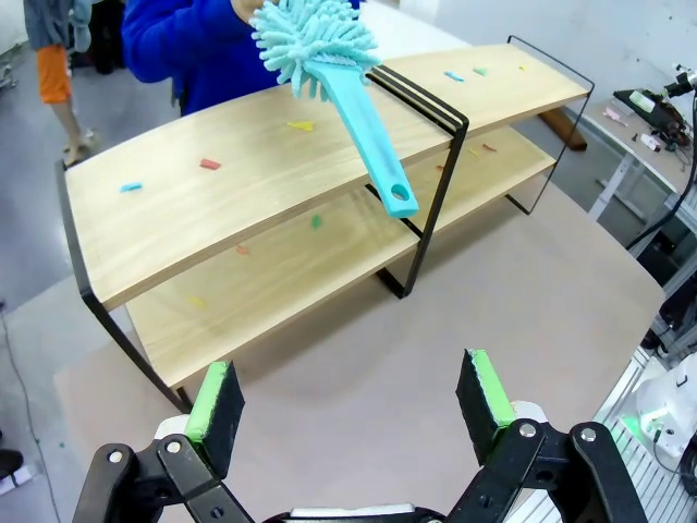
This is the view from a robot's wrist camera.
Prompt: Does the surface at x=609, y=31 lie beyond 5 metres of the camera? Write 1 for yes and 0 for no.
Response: 0

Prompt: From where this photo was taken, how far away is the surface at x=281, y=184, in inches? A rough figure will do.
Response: Roughly 14 inches.

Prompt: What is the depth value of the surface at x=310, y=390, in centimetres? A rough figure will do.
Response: Roughly 58 centimetres.

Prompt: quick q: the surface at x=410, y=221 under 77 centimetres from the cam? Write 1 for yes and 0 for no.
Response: 1

